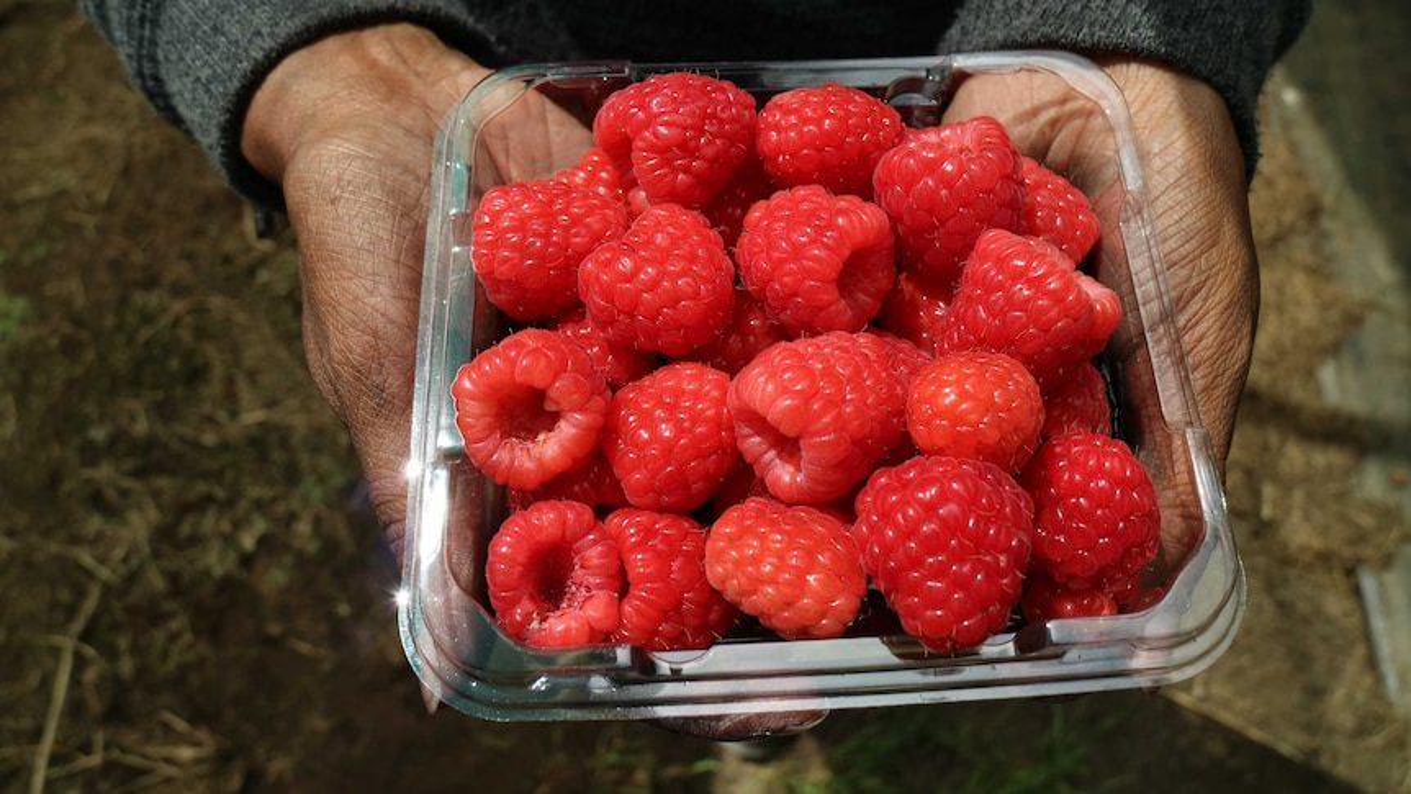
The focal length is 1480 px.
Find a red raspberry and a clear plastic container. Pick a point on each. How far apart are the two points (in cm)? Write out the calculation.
Red raspberry: at (946, 547), depth ≈ 21.0 cm
Clear plastic container: at (863, 654), depth ≈ 21.5 cm
Offset in the image plane ≈ 2.0 cm
Depth offset = 21.5 − 21.0 = 0.5 cm
Straight-line distance = √(offset in the image plane² + depth offset²) = √(2.0² + 0.5²) = 2.1 cm
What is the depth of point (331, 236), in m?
0.265
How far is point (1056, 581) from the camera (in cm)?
22.6
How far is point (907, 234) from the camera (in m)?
0.244
